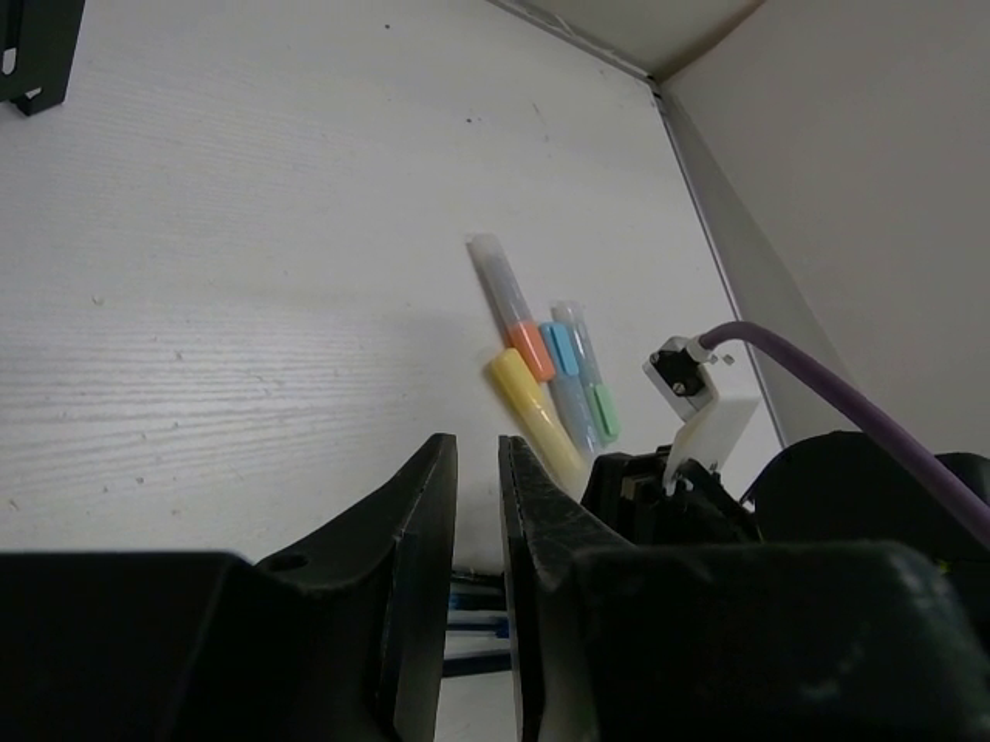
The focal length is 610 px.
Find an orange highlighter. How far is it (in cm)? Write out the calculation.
Location: (489, 258)
Endpoints: (480, 235), (543, 381)
Size in pixels = √((543 − 480)² + (381 − 235)²) = 159 px
True size ≈ 11.8 cm
Depth = focal length × true size ÷ size in pixels = 610 × 11.8 ÷ 159 = 45.3 cm
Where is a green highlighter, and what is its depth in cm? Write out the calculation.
Location: (565, 313)
Endpoints: (562, 301), (617, 438)
Size in pixels = √((617 − 562)² + (438 − 301)²) = 148 px
True size ≈ 11.7 cm
Depth = focal length × true size ÷ size in pixels = 610 × 11.7 ÷ 148 = 48.2 cm
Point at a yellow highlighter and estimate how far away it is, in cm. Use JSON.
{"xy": [514, 379], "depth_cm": 40.9}
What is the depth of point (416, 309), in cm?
39.4
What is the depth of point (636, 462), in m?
0.28
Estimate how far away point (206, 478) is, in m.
0.28
